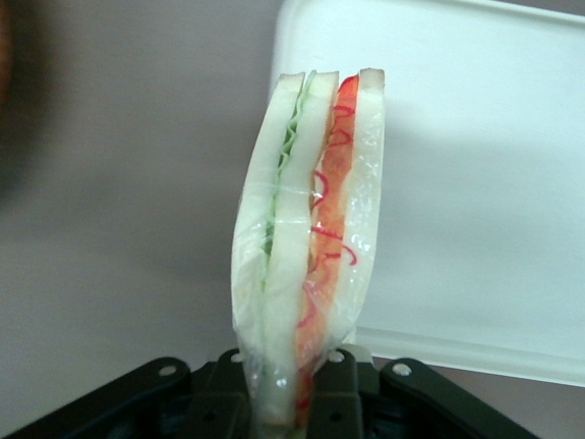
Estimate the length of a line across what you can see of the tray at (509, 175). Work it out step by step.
Actual size ~ 27.3 cm
Opposite edges: (440, 364), (494, 2)
Size in the image = sqrt((494 - 440)**2 + (364 - 2)**2) = 366 px
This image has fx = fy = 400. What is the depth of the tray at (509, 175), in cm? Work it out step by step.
Depth = focal length * actual size / size in the image = 400 * 27.3 / 366 = 29.8 cm
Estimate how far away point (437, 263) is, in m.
0.302
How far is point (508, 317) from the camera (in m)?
0.317
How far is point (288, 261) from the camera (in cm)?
12.2
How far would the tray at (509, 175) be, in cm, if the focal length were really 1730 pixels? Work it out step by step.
Depth = focal length * actual size / size in the image = 1730 * 27.3 / 366 = 129.0 cm
